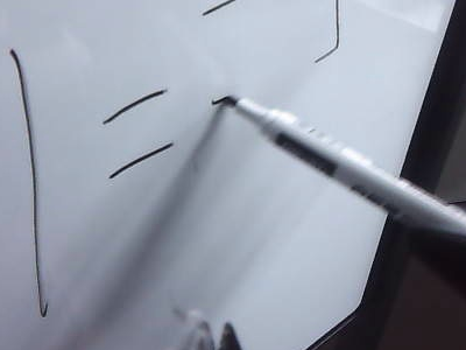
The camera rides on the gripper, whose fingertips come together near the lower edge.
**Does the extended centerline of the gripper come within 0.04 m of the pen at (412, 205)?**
no

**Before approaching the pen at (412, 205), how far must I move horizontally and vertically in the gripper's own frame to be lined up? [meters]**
right by 0.067 m, then down by 0.047 m

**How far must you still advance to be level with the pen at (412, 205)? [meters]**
0.105 m

